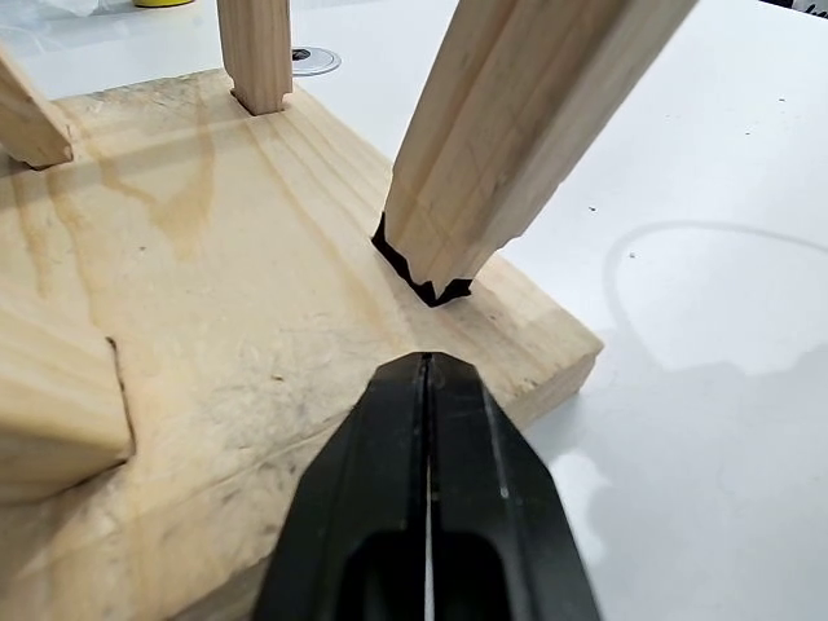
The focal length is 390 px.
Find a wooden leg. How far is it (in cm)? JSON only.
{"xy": [531, 76], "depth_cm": 8.3}
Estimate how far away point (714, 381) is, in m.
0.14
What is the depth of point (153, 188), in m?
0.15
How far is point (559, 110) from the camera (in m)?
0.08
